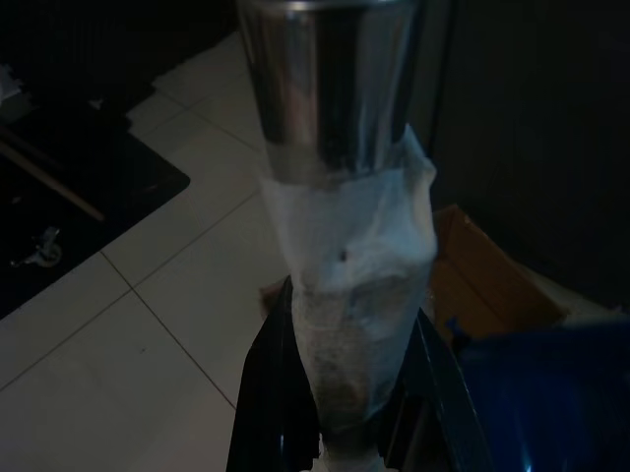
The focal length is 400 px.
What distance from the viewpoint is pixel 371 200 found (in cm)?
7.3

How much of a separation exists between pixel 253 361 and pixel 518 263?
1060 millimetres

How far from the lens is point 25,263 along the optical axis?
1109 millimetres

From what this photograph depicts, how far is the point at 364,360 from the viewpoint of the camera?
6.2 cm

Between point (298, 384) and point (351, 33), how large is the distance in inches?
2.18

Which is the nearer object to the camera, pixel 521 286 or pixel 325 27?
pixel 325 27

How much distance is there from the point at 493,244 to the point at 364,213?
88.2 centimetres

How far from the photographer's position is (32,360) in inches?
39.63

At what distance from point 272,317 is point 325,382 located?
0.015 m

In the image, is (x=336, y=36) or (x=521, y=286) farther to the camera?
(x=521, y=286)

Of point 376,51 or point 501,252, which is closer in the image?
point 376,51

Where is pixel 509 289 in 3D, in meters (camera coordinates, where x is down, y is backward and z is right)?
(0.117, -0.880, 0.436)

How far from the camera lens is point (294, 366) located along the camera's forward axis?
6.5 cm

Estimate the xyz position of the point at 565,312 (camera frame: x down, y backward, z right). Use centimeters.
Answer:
(15.1, -78.4, 50.3)

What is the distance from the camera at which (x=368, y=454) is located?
8.1cm

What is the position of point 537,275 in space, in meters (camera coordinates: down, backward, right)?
(0.095, -0.965, 0.550)

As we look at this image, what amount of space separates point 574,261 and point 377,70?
0.998m

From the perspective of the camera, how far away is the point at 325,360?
62mm

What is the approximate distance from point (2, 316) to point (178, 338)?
0.540 metres

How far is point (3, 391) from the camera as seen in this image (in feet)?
3.165

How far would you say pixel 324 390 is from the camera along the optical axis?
67mm
